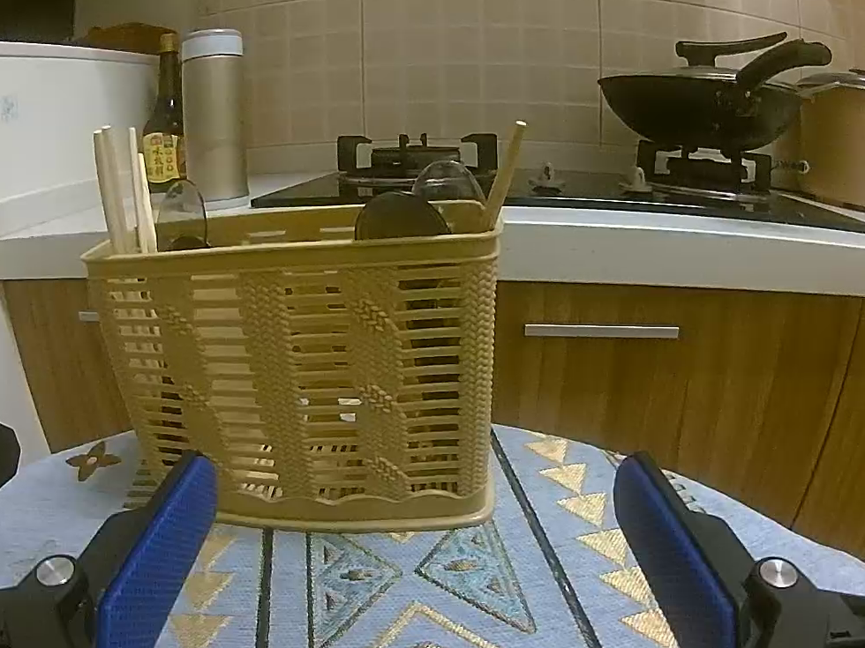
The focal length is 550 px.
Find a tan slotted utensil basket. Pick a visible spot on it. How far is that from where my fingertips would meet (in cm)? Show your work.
Where the fingertips would meet: pixel (425, 468), depth ≈ 12.9 cm
Tan slotted utensil basket: pixel (321, 363), depth ≈ 22.1 cm
Forward = object depth − fingertip depth = 22.1 − 12.9 = 9.2 cm
Right of the fingertips ≈ -4.2 cm
Down from the fingertips ≈ -1.8 cm
Straight-line distance = √(forward² + right² + down²) = √(9.2² + (-4.2)² + (-1.8)²) = 10.3 cm
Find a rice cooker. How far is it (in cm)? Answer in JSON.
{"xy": [861, 121], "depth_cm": 63.1}
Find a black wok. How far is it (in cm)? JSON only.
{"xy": [698, 105], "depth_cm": 58.2}
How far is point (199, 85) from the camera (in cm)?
51.7
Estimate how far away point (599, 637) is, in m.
0.19
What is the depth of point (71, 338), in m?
0.55
